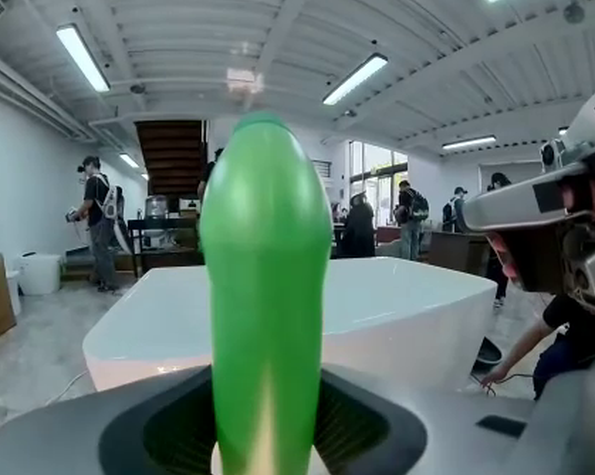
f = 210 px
**Question:** What's the z-distance of the spot at (428, 156) from the camera? (in m) Round it. Digits only.
**Answer:** 5.4

**Question:** Estimate the camera's range to the spot at (287, 97). (in m) Round it. Digits only.
**Answer:** 3.3

**Question:** Which is the more faraway one, the spot at (296, 84) or the spot at (110, 153)?
**Answer:** spot at (110, 153)

**Question:** Is it more than 3.1 meters from the camera to the spot at (173, 158)? Return a boolean.
**Answer:** true

